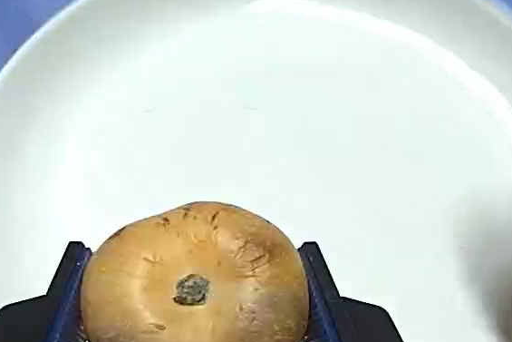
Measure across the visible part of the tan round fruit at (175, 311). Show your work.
True size ≈ 4.2 cm
Edges: (87, 337), (304, 274)
Size in the image = sqrt((304 - 87)^2 + (337 - 274)^2) = 226 px
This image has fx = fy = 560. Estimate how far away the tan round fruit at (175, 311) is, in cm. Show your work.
Depth = focal length * true size / size in the image = 560 * 4.2 / 226 = 10.4 cm
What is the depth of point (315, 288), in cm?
10.1
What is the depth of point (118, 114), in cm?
23.7
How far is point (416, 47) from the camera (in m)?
0.249
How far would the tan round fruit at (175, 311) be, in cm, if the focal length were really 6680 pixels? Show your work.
Depth = focal length * true size / size in the image = 6680 * 4.2 / 226 = 124.1 cm
